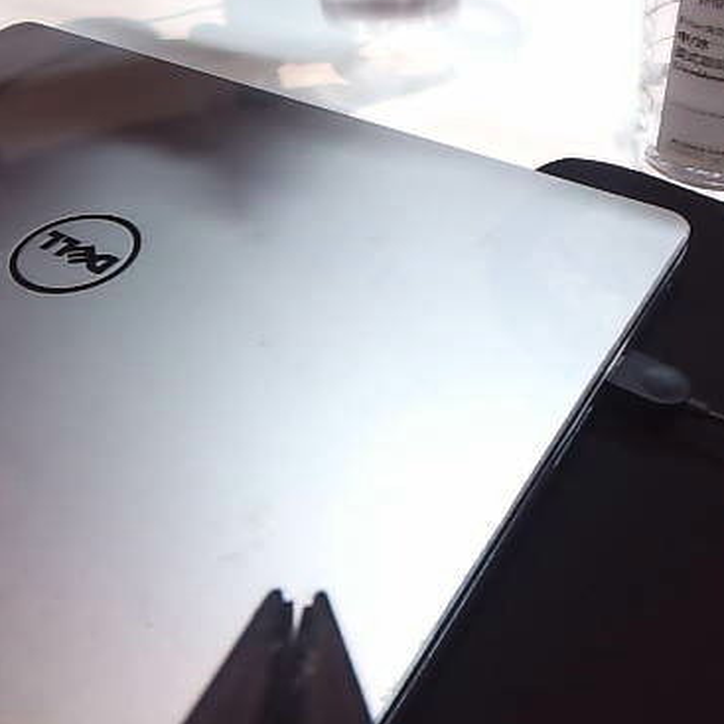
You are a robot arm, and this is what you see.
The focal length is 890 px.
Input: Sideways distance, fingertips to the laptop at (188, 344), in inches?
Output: Around 1.9 inches left.
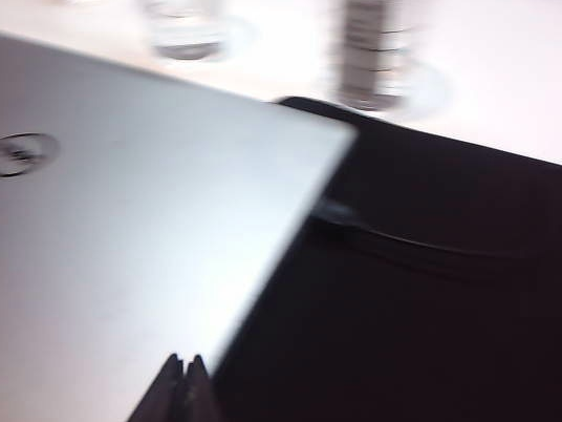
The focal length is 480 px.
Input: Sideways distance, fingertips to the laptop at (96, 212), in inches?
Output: Around 2.4 inches left.
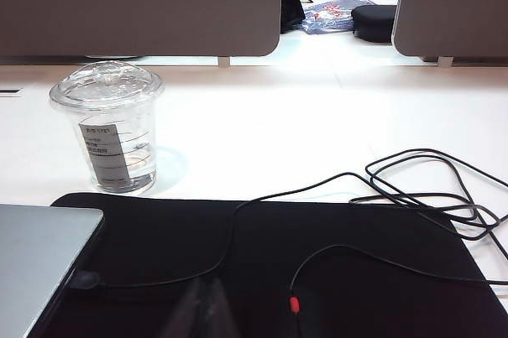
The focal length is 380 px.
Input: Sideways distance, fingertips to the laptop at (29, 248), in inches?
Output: Around 6.0 inches left.
